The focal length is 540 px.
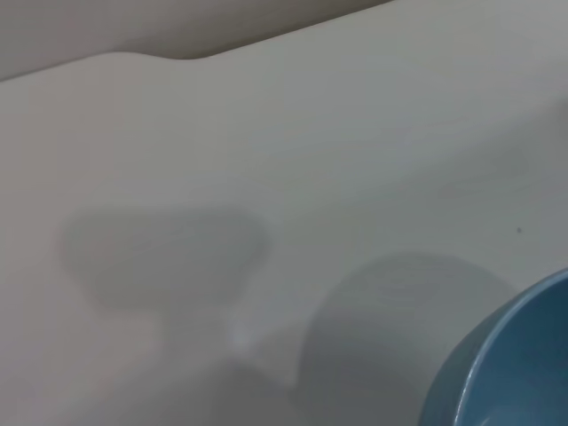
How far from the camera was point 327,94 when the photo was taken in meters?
0.35

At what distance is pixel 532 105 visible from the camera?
0.37m

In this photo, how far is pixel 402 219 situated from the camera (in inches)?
12.43

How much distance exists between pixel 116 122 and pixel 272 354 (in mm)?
160

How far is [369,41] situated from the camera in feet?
1.22

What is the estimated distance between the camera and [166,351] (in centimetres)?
26.4

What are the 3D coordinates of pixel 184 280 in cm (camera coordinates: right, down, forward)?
(-4.9, 3.4, 28.0)

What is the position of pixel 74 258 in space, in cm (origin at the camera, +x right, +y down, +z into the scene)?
(-10.3, 2.2, 27.7)

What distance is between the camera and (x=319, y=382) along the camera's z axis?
0.27 m

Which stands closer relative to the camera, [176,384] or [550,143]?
[176,384]

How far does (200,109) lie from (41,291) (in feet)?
0.45

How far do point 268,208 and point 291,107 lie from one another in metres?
0.07

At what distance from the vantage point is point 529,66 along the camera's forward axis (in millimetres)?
384

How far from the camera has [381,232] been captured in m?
0.31

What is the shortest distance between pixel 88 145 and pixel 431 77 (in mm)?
225

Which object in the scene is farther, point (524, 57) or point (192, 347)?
point (524, 57)

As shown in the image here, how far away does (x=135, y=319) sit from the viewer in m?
0.27

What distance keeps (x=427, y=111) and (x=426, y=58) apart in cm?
4.5

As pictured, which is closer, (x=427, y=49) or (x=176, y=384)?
(x=176, y=384)

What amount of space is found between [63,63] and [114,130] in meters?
0.06

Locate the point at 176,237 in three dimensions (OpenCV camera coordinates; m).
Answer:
(-0.055, 0.012, 0.290)
